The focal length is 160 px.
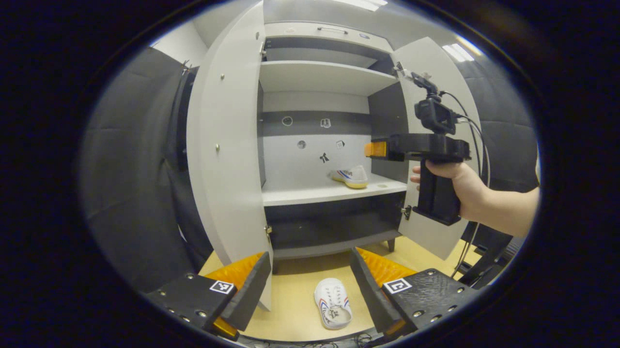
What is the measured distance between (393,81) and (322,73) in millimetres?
252

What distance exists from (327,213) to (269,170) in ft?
1.058

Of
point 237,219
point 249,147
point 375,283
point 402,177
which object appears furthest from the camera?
point 402,177

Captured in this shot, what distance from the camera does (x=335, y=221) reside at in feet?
1.980

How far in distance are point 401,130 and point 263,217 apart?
525 mm

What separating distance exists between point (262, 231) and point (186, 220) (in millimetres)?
622

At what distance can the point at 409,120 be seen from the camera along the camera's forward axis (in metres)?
0.387

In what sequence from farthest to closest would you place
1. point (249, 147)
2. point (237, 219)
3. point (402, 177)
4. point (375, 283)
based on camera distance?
point (402, 177), point (249, 147), point (237, 219), point (375, 283)

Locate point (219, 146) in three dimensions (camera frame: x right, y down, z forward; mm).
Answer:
(-101, -38, 150)

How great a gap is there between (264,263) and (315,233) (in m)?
0.429

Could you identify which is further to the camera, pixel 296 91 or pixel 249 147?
pixel 296 91

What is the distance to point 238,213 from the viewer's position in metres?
0.203

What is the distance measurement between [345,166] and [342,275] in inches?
18.53

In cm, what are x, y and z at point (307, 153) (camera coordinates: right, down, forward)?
(-0.8, -9.6, 57.7)

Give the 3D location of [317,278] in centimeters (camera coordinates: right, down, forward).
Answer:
(2.5, 38.4, 40.6)

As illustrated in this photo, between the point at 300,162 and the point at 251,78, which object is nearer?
the point at 251,78

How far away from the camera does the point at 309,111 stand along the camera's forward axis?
0.544 meters

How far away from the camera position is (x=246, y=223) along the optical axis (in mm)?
232

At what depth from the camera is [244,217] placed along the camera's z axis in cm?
22.8

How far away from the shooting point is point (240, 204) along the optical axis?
0.217 metres

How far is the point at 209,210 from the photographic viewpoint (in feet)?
0.405

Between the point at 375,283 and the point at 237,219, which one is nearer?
the point at 375,283

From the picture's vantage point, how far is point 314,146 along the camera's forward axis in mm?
576
